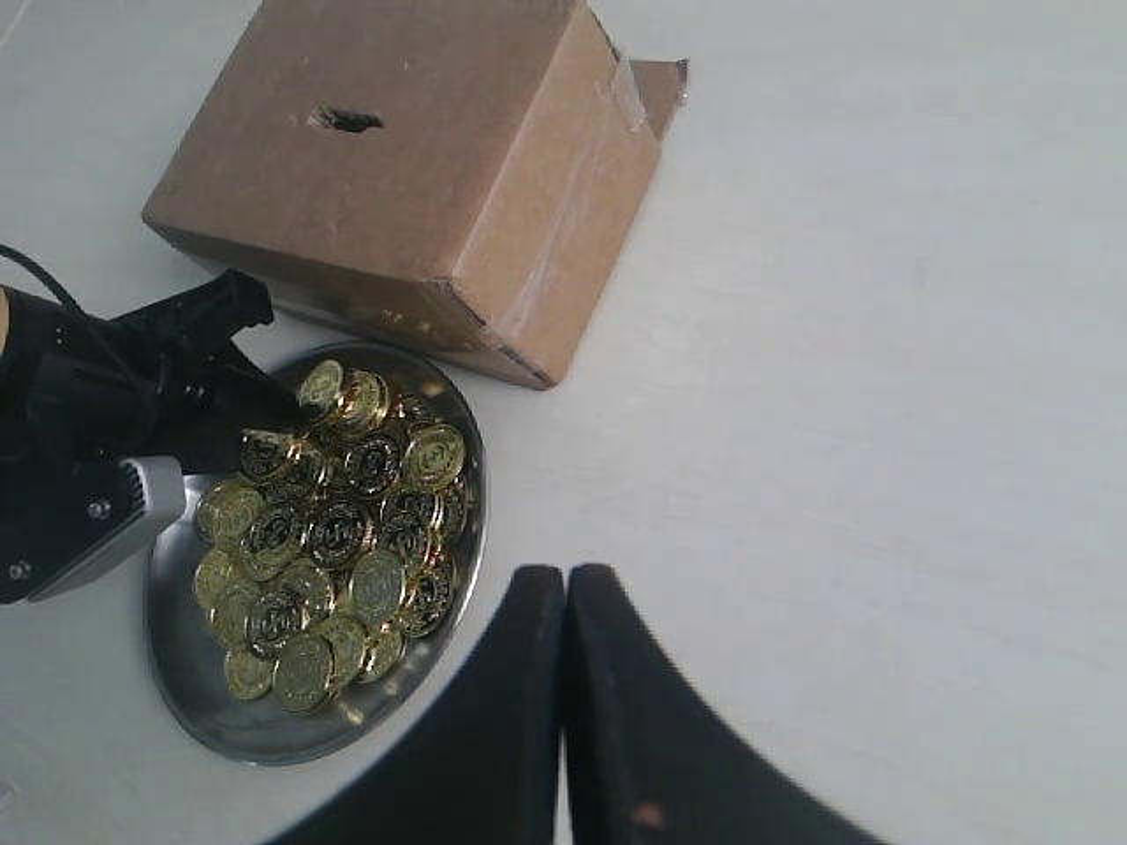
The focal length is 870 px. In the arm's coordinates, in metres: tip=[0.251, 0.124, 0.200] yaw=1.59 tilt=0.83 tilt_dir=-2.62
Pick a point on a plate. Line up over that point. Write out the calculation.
Plate: pixel (252, 731)
Spot straight below the gripper: (844, 679)
Error right in the picture ≈ -0.265 m
Error up in the picture ≈ -0.023 m
Picture right, in the arm's axes = (cos(yaw), sin(yaw)) = (cos(1.59), sin(1.59)) = (-0.019, 1.000)
Picture up, in the arm's axes = (-sin(yaw), cos(yaw)) = (-1.000, -0.019)
Move = error right × picture right + error up × picture up = -0.265 × (-0.019, 1.000) + (-0.023) × (-1.000, -0.019) = (0.028, -0.265) m
New position = tip + move = (0.251, 0.124) + (0.028, -0.265) = (0.279, -0.141) m
Distance to move = √(0.028² + (-0.265)²) = 0.266 m
Lined up before the move (within 0.02 m)? 0.266 ≥ 0.02, so no
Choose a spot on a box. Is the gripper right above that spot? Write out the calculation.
Box: pixel (428, 168)
Spot straight below the gripper: (844, 679)
Error right in the picture ≈ -0.127 m
Error up in the picture ≈ 0.193 m
Picture right, in the arm's axes = (cos(yaw), sin(yaw)) = (cos(1.59), sin(1.59)) = (-0.019, 1.000)
Picture up, in the arm's axes = (-sin(yaw), cos(yaw)) = (-1.000, -0.019)
Move = error right × picture right + error up × picture up = -0.127 × (-0.019, 1.000) + 0.193 × (-1.000, -0.019) = (-0.191, -0.131) m
New position = tip + move = (0.251, 0.124) + (-0.191, -0.131) = (0.060, -0.007) m
Distance to move = √((-0.191)² + (-0.131)²) = 0.232 m
Lined up (within 0.02 m)? 0.232 ≥ 0.02, so no
